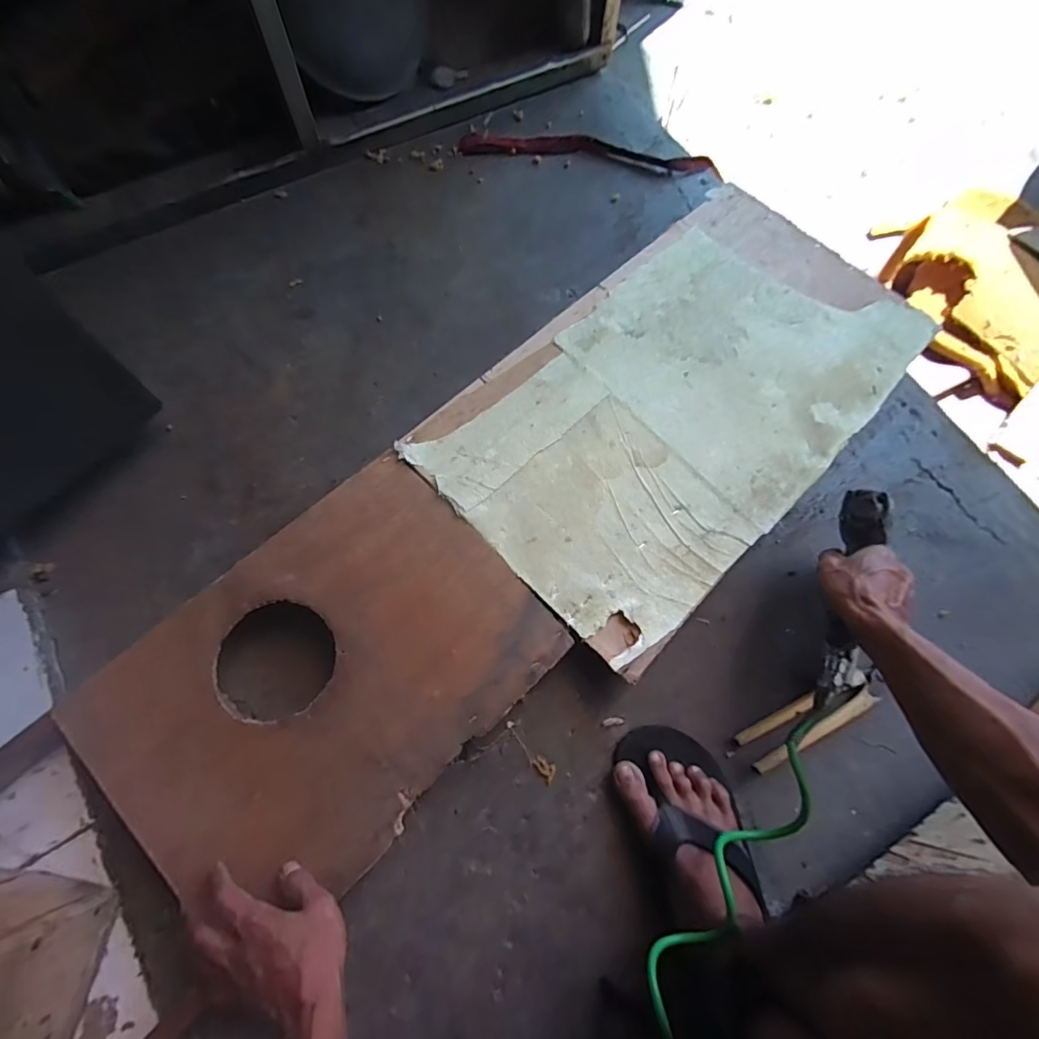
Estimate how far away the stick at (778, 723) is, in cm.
58.2
